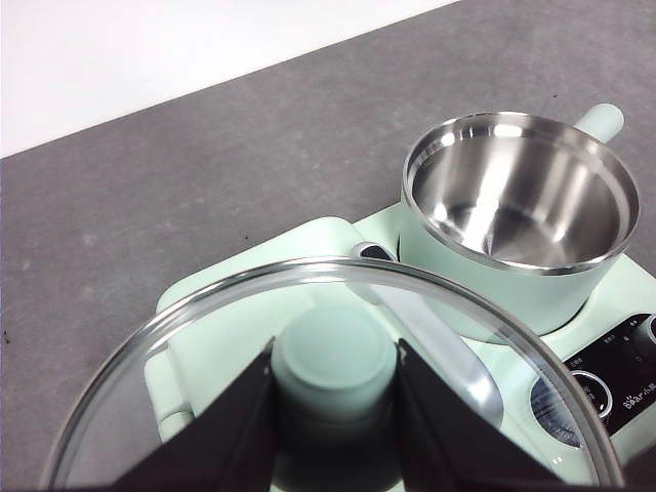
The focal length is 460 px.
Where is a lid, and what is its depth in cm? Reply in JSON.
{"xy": [346, 330], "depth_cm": 10.2}
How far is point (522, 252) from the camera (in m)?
0.399
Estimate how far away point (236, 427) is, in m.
0.083
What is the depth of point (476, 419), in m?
0.083
